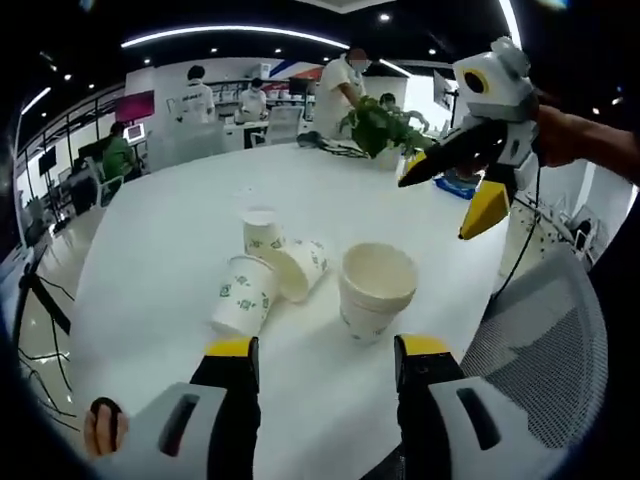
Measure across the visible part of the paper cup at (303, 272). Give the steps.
Real span ~ 5.7 cm
Edges: (290, 245), (311, 289)
Apparent span = sqrt((311 - 290)**2 + (289 - 245)**2) = 49 px
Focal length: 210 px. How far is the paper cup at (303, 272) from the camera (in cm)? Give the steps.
Depth = focal length * real span / apparent span = 210 * 5.7 / 49 = 24.4 cm
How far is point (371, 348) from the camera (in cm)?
21.9
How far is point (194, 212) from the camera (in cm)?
44.3
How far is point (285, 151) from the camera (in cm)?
100.7
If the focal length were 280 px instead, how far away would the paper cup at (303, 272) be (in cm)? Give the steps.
Depth = focal length * real span / apparent span = 280 * 5.7 / 49 = 32.6 cm
